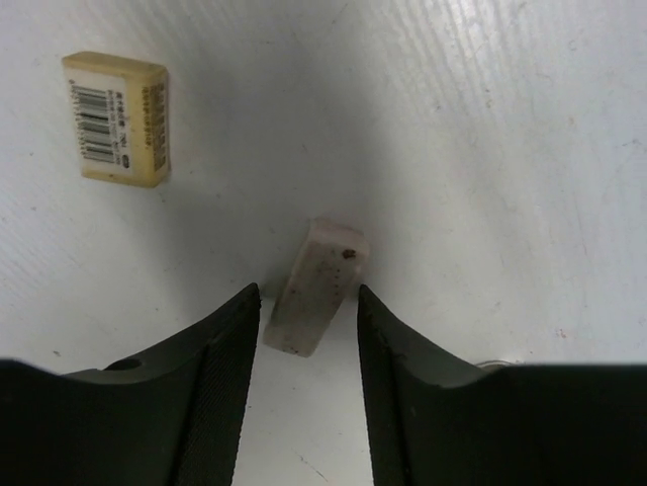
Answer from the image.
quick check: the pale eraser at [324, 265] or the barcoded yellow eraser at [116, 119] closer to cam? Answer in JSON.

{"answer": "barcoded yellow eraser"}

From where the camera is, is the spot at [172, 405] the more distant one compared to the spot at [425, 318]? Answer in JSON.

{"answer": false}

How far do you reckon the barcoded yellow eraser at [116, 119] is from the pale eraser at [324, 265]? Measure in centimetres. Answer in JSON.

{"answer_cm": 7.3}

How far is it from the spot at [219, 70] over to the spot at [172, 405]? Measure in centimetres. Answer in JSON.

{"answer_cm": 8.7}

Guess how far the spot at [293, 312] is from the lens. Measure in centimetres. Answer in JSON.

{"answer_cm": 14.2}

